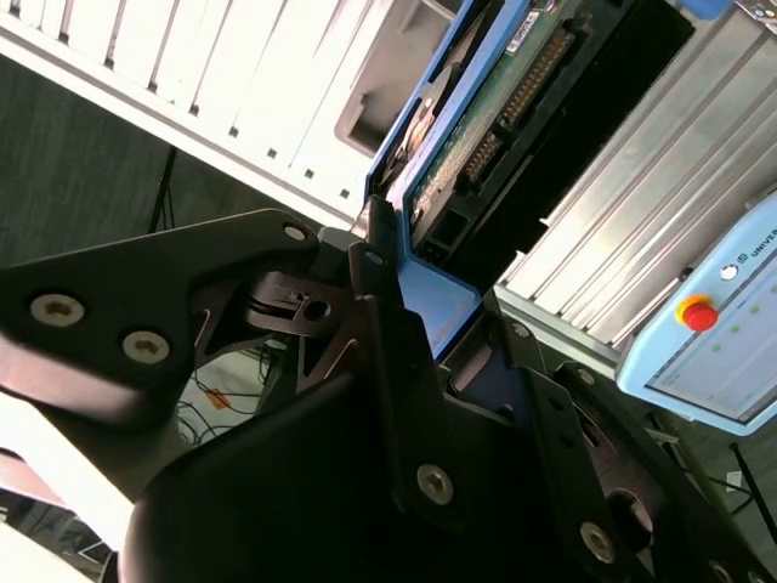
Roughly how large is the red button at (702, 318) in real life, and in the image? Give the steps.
Physical span ≈ 3.0 cm
Edges: (689, 306), (711, 327)
Span in the image = √((711 − 689)² + (327 − 306)²) = 30 px
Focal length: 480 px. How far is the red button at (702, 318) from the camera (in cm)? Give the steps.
Distance from the camera = focal length × physical span ÷ span in the image = 480 × 3.0 ÷ 30 = 48.0 cm
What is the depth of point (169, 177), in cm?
119.5
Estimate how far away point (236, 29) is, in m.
0.408
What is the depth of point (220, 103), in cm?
44.0
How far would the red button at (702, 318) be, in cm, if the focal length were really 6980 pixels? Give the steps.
Distance from the camera = focal length × physical span ÷ span in the image = 6980 × 3.0 ÷ 30 = 698.0 cm
